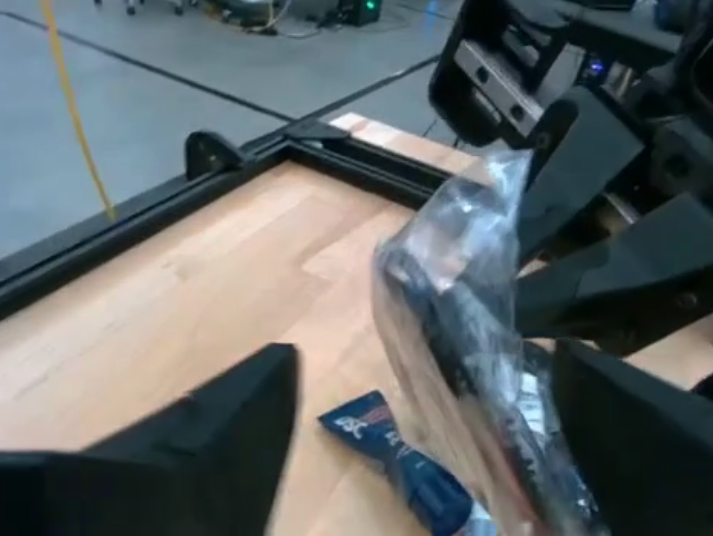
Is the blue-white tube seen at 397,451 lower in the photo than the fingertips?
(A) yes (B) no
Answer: (A) yes
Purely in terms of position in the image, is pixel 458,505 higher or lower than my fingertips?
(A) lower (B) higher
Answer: (A) lower
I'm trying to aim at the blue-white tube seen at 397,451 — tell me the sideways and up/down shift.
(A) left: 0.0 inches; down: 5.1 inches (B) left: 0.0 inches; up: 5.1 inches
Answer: (A) left: 0.0 inches; down: 5.1 inches
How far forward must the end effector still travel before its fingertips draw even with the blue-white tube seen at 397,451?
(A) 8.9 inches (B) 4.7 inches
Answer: (B) 4.7 inches
